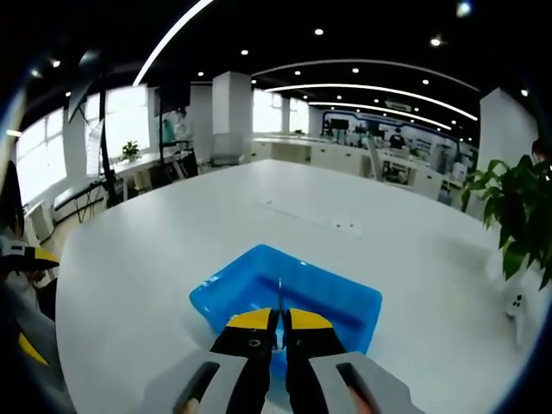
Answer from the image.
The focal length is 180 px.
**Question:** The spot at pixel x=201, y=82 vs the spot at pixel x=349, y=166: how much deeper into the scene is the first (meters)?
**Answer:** 0.93 metres.

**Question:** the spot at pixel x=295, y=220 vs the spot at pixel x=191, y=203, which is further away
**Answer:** The spot at pixel x=191, y=203.

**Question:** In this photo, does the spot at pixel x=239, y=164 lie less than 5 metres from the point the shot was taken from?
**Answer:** Yes.

